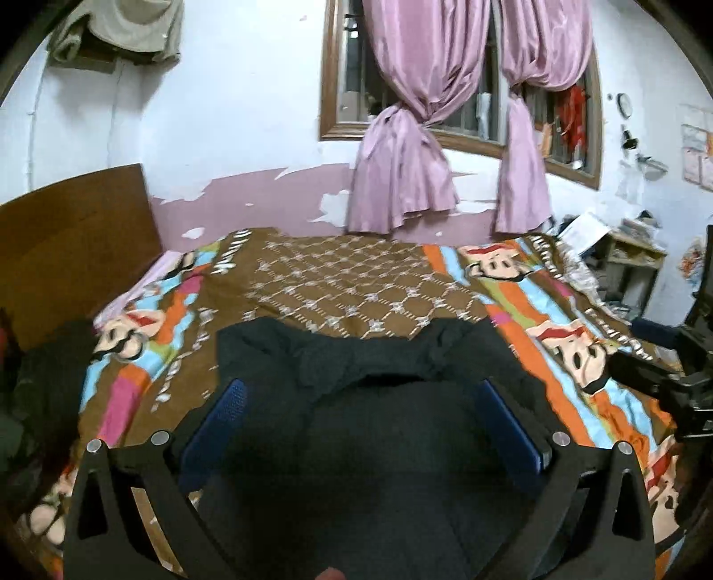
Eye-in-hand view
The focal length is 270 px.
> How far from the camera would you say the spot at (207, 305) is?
About 66.9cm from the camera.
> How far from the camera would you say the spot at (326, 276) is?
About 81.4cm from the camera.
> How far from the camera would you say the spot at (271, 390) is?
About 33.8cm from the camera.
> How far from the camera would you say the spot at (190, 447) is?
About 6.1cm from the camera.
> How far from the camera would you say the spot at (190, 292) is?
About 73.6cm from the camera.
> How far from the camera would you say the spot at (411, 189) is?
About 106.3cm from the camera.
